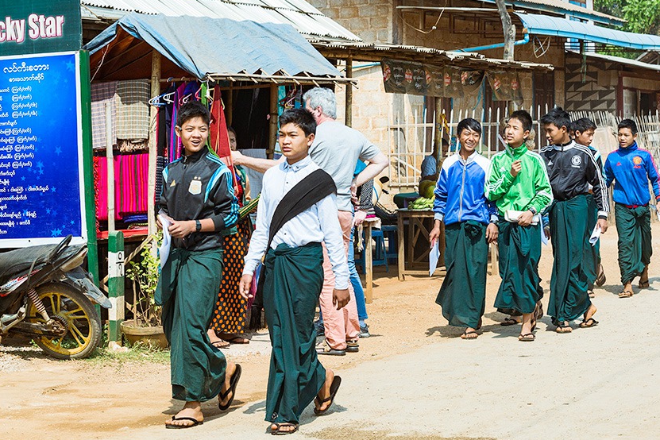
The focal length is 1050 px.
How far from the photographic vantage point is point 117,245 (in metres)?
8.37

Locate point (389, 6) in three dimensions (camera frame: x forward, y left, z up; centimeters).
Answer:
(2009, -114, 408)

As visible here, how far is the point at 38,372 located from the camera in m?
7.94

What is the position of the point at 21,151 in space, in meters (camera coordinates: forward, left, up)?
(8.42, 2.46, 0.55)

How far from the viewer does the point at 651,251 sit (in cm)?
1171

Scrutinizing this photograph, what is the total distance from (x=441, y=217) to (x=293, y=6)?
19.5 feet

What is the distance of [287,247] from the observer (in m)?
5.96

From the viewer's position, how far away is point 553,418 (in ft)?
19.7

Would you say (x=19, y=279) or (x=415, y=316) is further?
(x=415, y=316)

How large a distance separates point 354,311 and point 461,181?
56.3 inches

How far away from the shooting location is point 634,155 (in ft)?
38.0

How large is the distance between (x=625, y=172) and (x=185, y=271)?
6.93m

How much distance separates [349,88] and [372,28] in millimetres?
8668

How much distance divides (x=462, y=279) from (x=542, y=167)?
1157mm

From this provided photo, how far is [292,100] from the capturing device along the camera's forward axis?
9897 mm

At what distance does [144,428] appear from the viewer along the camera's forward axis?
613cm

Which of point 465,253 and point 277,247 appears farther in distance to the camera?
point 465,253

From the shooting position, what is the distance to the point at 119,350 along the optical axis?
329 inches

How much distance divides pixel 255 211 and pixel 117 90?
1.58 m

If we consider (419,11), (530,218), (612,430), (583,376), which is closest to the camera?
(612,430)

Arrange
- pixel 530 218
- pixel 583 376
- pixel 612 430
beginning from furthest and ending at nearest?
1. pixel 530 218
2. pixel 583 376
3. pixel 612 430

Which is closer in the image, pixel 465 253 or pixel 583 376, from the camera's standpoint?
pixel 583 376

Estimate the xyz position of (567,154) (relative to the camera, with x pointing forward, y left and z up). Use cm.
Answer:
(943, -213, 59)
